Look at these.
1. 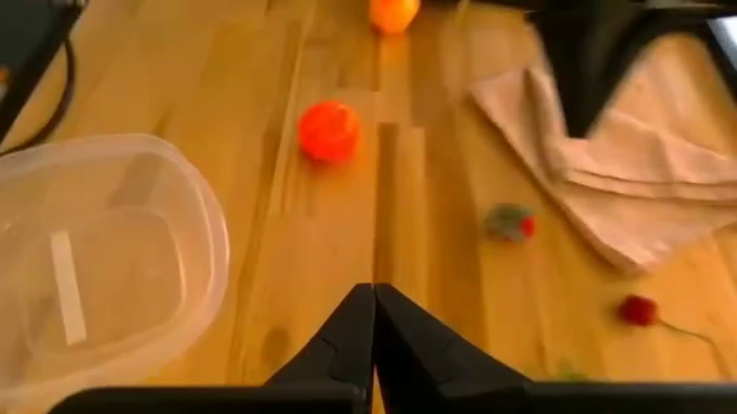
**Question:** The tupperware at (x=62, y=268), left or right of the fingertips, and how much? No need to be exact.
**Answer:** 21 cm to the left

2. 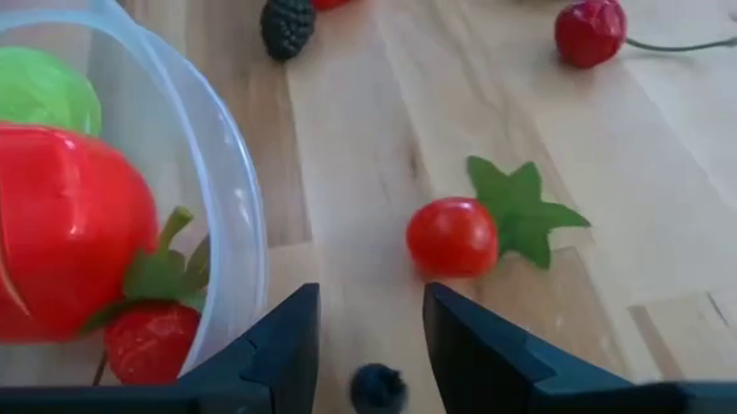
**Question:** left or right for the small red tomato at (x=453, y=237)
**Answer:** right

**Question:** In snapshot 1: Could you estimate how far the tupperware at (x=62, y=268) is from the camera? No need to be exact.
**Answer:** 29 cm

